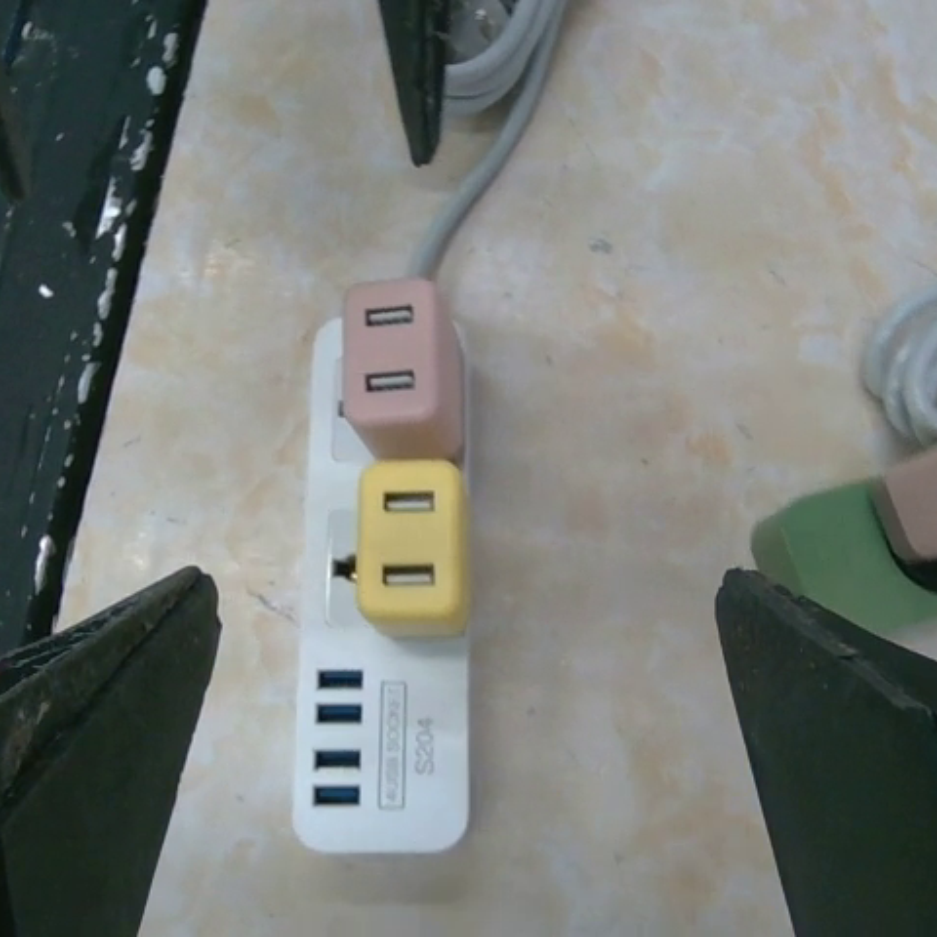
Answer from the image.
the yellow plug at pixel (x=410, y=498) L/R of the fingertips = left
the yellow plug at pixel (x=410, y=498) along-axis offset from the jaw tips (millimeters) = 49
